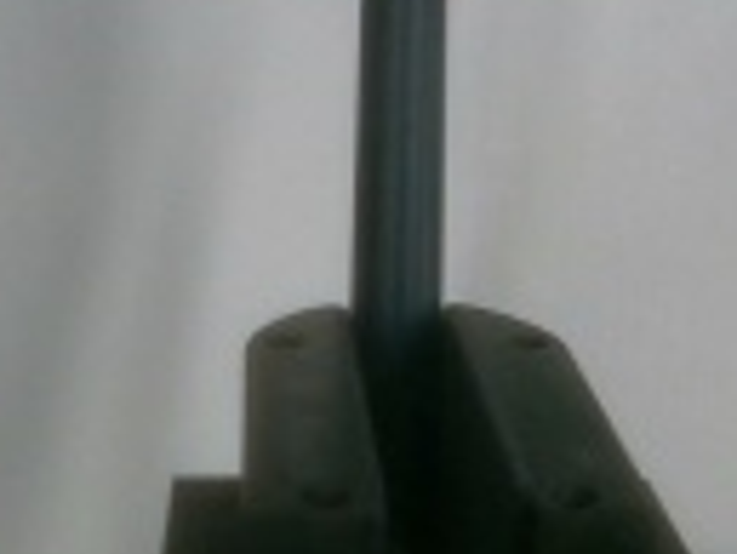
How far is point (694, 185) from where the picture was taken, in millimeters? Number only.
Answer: 179
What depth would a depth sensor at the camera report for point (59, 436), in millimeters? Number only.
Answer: 161
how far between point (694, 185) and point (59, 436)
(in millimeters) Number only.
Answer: 94
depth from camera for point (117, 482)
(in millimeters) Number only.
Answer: 164
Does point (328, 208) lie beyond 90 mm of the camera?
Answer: Yes.
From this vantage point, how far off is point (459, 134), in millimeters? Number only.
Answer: 170
